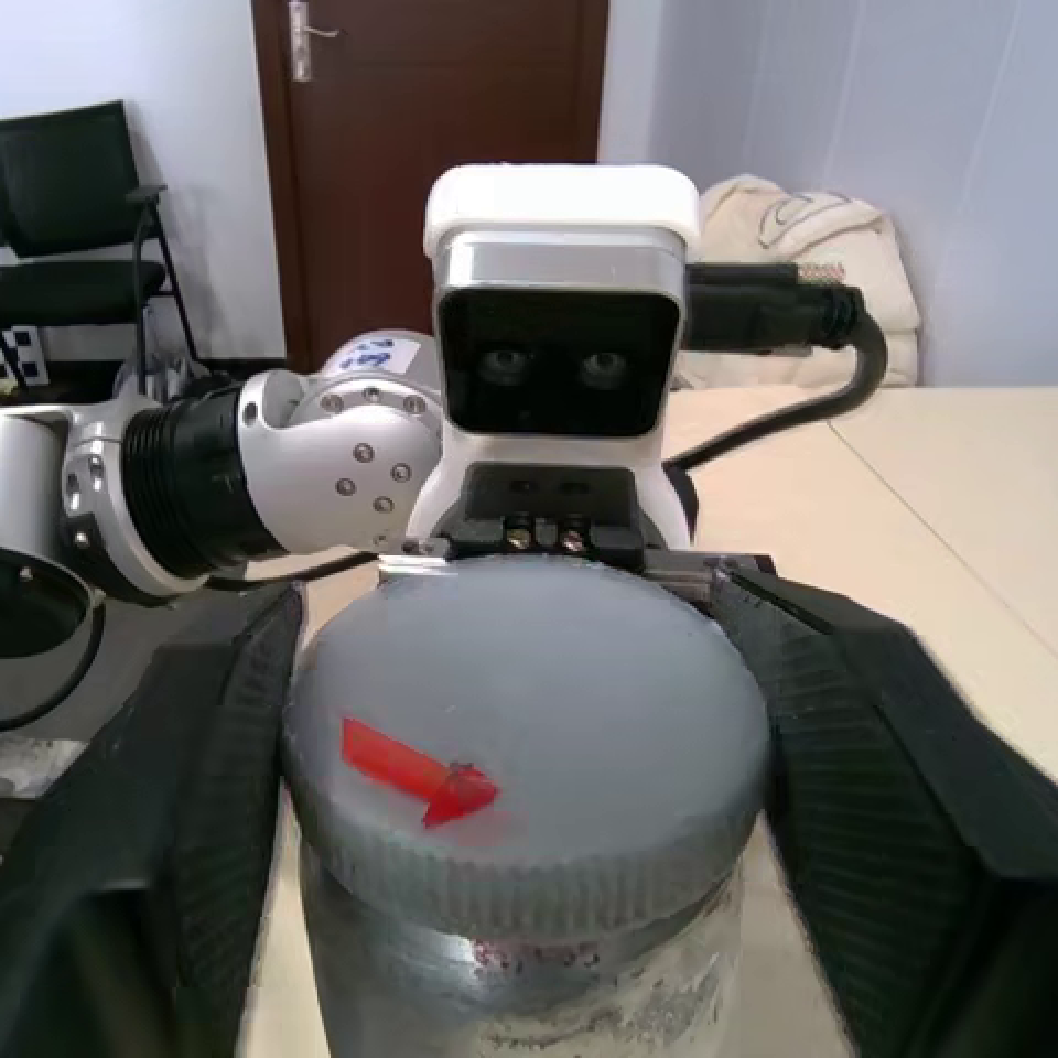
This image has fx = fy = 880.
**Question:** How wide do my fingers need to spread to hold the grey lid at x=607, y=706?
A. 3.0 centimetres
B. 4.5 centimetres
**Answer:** B. 4.5 centimetres

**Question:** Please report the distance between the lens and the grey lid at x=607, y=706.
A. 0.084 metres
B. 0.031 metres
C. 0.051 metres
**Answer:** A. 0.084 metres

